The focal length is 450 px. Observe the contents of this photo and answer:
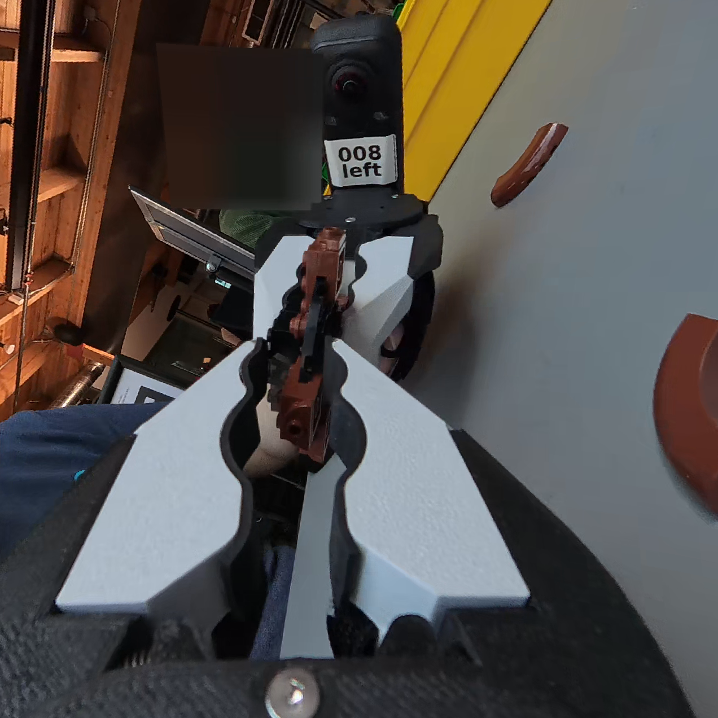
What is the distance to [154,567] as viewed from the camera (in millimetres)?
63

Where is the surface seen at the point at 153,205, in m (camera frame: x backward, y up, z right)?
(-0.743, 0.259, -0.354)

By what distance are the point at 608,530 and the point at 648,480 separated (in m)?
0.018

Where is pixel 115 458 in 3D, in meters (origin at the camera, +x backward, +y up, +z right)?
(-0.082, -0.019, -0.048)

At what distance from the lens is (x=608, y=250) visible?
19.7cm

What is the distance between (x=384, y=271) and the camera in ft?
0.672

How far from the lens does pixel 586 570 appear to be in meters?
0.071

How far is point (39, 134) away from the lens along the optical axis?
3.447 metres

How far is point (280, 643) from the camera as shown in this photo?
1.118ft

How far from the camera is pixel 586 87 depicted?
0.280 metres

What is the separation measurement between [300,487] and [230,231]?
0.777 m

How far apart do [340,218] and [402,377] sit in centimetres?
12.4

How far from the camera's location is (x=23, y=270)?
13.338ft

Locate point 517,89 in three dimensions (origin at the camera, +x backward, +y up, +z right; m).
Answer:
(-0.391, 0.213, 0.120)

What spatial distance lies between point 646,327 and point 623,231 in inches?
2.03

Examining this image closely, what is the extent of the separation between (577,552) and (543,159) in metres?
0.262

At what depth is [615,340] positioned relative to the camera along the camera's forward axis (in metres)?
0.171
